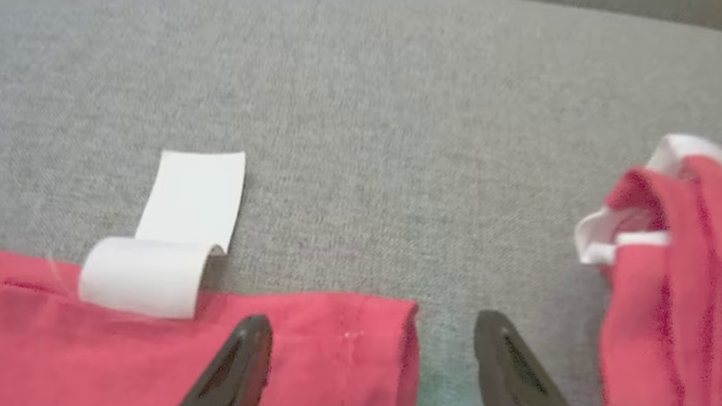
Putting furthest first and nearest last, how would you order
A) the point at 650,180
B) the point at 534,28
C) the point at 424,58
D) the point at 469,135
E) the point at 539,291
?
the point at 534,28 > the point at 424,58 > the point at 469,135 > the point at 539,291 > the point at 650,180

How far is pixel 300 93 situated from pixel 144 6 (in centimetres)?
7.9

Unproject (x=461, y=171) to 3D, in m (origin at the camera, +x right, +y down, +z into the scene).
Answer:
(0.031, -0.009, 0.161)

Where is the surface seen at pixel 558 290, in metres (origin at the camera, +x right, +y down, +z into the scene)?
(0.054, 0.024, 0.137)

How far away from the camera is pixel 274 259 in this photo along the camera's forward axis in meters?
0.14

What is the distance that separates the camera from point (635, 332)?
8.7 centimetres

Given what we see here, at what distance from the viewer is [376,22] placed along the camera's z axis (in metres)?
0.21

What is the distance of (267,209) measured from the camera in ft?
0.48

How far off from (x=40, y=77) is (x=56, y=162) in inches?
1.64

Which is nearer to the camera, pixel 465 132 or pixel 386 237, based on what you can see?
pixel 386 237

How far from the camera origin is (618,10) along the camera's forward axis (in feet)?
1.14

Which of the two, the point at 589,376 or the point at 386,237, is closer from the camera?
the point at 589,376

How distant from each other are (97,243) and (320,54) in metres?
0.10

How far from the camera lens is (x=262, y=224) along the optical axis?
0.468 ft

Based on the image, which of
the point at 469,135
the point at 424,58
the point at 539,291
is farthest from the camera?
the point at 424,58

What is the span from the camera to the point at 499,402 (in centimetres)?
8.3

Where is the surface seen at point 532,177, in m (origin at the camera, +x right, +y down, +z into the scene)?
(0.054, -0.008, 0.163)

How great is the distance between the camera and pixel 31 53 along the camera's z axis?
0.18 m

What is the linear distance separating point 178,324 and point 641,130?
166 mm

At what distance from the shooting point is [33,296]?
0.12 m

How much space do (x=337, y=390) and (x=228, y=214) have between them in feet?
0.20

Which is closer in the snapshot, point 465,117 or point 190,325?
point 190,325

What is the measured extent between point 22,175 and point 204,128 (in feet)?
0.17
